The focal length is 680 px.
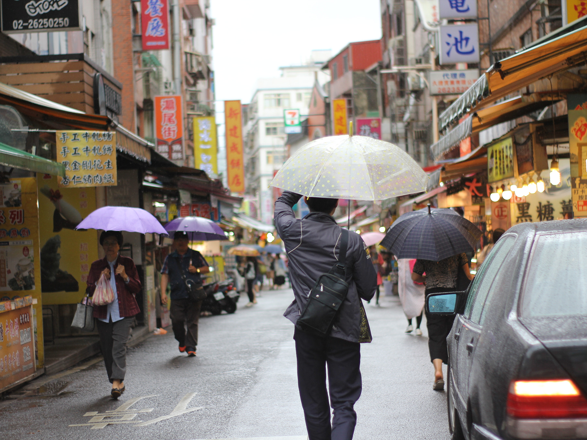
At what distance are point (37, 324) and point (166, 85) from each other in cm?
2033

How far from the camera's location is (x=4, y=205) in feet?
29.2

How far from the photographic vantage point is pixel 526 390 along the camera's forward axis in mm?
2429

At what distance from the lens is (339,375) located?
415cm

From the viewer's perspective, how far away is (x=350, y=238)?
13.8 feet

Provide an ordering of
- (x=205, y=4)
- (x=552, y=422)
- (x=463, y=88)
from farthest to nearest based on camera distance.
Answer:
(x=205, y=4), (x=463, y=88), (x=552, y=422)

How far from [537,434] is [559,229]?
1.05m

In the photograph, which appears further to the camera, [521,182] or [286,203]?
[521,182]

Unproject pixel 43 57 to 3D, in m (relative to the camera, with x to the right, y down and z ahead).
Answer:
(-4.32, -2.81, 11.74)

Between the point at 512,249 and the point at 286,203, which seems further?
the point at 286,203

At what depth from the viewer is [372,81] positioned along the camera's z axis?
5257cm

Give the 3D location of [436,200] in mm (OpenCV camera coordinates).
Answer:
(4595, -611, 21850)

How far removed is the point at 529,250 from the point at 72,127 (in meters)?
8.97

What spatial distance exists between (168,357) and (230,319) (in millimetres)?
6732

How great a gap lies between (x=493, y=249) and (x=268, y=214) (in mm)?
74604

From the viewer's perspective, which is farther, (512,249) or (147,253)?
(147,253)

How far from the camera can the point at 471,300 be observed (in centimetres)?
410

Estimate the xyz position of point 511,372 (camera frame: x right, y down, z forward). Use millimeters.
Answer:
(793, 555, 2474)

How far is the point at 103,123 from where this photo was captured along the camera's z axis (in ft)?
33.1

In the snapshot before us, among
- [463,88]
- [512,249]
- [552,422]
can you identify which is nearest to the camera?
[552,422]

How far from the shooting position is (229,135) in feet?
114

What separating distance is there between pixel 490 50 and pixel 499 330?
55.0ft

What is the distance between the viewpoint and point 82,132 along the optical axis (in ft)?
31.4
